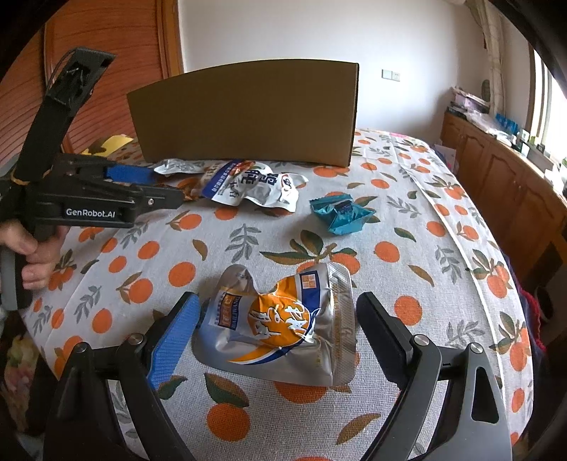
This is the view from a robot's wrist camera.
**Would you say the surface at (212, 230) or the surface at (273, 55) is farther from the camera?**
surface at (273, 55)

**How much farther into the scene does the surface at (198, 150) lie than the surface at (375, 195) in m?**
0.064

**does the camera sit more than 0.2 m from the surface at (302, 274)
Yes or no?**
no

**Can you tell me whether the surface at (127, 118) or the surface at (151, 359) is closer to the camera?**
surface at (151, 359)

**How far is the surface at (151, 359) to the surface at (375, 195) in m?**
0.212

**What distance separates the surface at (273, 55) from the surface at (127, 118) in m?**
1.416

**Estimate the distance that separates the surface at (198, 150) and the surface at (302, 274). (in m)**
0.227

